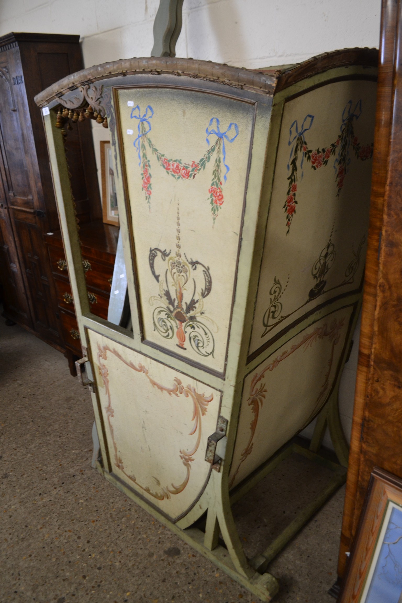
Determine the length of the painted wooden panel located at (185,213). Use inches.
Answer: 28.9 inches
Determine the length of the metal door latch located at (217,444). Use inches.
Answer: 6.1 inches
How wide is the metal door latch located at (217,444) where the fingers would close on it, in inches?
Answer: 2.1 inches
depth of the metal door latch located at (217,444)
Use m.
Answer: 1.691 metres
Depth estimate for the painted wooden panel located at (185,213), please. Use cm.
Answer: 152.5 centimetres
